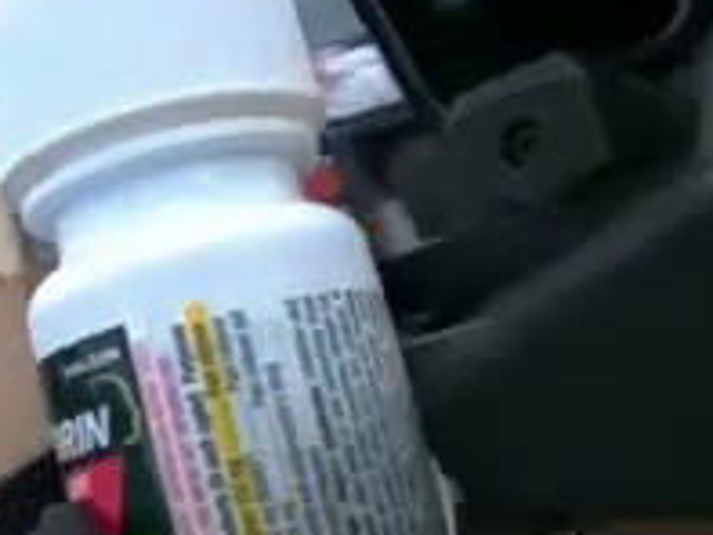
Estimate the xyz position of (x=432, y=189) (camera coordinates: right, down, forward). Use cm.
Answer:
(1.0, -1.1, 17.6)

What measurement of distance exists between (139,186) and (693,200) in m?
0.049

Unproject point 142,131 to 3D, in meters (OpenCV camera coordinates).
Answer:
(-0.020, -0.012, 0.107)

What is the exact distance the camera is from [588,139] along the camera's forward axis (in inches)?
6.76

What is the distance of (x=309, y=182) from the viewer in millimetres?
119

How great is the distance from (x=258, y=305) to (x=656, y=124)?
3.30 inches

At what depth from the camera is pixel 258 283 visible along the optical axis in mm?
104

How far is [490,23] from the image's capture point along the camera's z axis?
19.0 centimetres

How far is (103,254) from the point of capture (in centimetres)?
10.5

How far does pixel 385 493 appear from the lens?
10.6 centimetres

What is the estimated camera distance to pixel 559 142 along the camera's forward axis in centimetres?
17.6

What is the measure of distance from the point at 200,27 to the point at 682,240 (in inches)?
1.83

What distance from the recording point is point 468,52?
7.53 inches

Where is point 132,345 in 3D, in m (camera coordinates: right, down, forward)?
(-0.020, 0.007, 0.101)

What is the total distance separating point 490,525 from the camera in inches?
3.97
